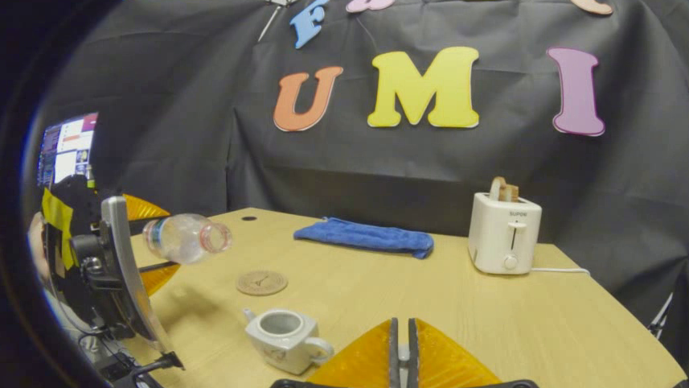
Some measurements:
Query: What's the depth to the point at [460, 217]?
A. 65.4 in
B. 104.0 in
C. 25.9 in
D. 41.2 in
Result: C
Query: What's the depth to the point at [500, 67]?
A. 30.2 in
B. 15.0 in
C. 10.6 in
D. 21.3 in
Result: D
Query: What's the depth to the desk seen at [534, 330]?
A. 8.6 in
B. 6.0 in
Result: A
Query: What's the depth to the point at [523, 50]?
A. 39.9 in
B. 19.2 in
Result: B
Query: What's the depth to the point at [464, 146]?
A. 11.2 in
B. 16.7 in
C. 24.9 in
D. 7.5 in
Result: C
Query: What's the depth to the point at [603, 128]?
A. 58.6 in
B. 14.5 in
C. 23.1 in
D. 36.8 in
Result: B
